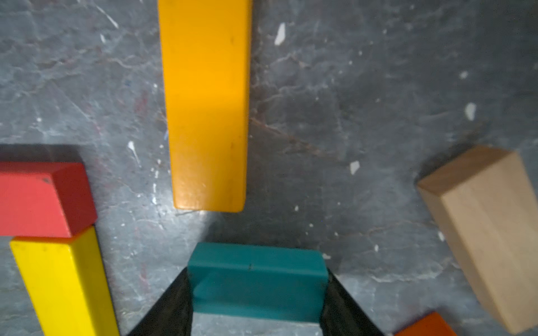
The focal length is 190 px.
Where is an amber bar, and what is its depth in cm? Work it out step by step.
Pixel: (205, 102)
Opposite edges: (165, 106), (248, 106)
Size in the image = 248 − 165 = 83 px
Physical size ≈ 3.0 cm
Distance = focal length × physical size ÷ size in the image = 190 × 3.0 ÷ 83 = 6.9 cm
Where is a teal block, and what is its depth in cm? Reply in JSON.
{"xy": [256, 282], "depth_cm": 8.4}
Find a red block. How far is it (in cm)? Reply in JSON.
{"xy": [44, 200], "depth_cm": 8.0}
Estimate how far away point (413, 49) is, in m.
0.074
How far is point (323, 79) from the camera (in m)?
0.078
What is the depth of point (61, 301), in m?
0.096
